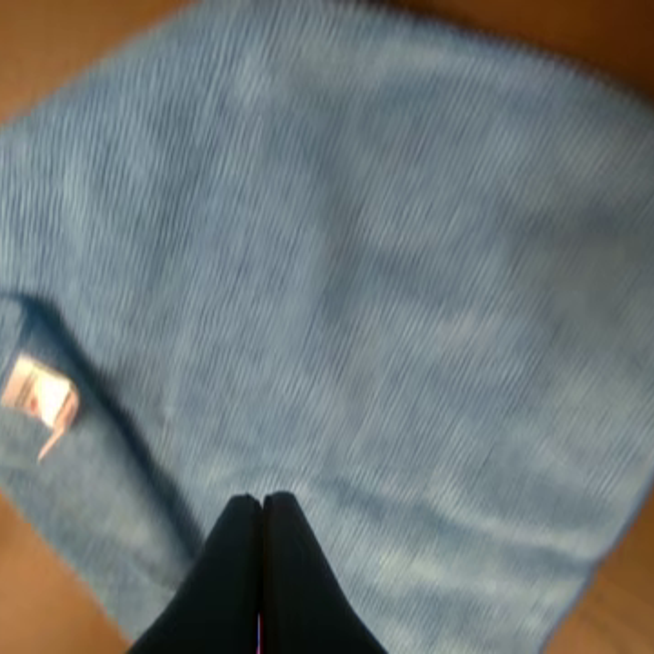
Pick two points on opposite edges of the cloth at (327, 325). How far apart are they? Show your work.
Real size: about 25.4 cm
Opposite edges: (19, 120), (625, 523)
Size in the image = sqrt((625 - 19)^2 + (523 - 120)^2) = 728 px
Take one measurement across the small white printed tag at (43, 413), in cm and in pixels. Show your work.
Real size: about 2.8 cm
Opposite edges: (4, 392), (67, 426)
Size in the image = sqrt((67 - 4)^2 + (426 - 392)^2) = 72 px
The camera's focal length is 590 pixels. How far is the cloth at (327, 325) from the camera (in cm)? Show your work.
Distance from the camera = focal length * real size / size in the image = 590 * 25.4 / 728 = 20.6 cm
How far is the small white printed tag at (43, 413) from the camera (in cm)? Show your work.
Distance from the camera = focal length * real size / size in the image = 590 * 2.8 / 72 = 22.9 cm
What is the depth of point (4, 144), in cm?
20.0
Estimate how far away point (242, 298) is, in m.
0.20
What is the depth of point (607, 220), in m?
0.18
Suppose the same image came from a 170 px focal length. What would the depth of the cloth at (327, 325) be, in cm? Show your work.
Distance from the camera = focal length * real size / size in the image = 170 * 25.4 / 728 = 5.9 cm
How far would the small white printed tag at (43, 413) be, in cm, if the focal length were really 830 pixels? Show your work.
Distance from the camera = focal length * real size / size in the image = 830 * 2.8 / 72 = 32.3 cm
